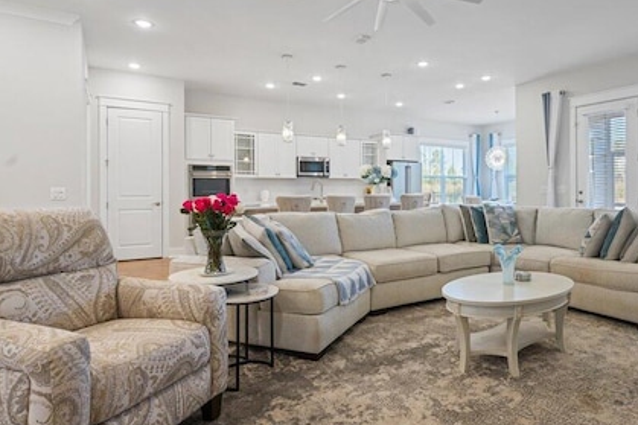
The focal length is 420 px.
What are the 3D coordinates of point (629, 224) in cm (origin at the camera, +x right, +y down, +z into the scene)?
(267, 11, 332)

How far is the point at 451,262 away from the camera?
13.6 ft

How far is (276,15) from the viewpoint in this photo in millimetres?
4341

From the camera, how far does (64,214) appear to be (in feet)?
7.54

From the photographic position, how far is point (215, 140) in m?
7.64

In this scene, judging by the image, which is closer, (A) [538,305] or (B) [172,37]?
(A) [538,305]

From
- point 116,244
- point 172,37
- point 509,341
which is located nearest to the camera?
point 509,341

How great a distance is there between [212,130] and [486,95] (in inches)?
200

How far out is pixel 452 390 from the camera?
233 cm

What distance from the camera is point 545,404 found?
6.90 feet

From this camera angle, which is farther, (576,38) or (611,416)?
(576,38)

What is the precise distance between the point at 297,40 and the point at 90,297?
3.81 meters

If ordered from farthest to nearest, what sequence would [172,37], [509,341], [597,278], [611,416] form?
[172,37] > [597,278] > [509,341] > [611,416]

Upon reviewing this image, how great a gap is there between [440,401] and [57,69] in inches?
184

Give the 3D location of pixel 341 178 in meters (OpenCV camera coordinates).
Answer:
(0.55, -0.74, 9.15)

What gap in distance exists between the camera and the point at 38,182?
461 centimetres

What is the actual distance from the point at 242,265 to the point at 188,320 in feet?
2.96

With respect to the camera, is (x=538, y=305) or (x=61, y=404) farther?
(x=538, y=305)

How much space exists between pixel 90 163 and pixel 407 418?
601 centimetres

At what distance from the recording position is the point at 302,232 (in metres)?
4.11

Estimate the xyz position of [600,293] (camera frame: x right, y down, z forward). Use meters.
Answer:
(2.36, 0.68, 3.30)

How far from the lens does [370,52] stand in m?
5.35

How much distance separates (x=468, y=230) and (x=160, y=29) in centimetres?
417
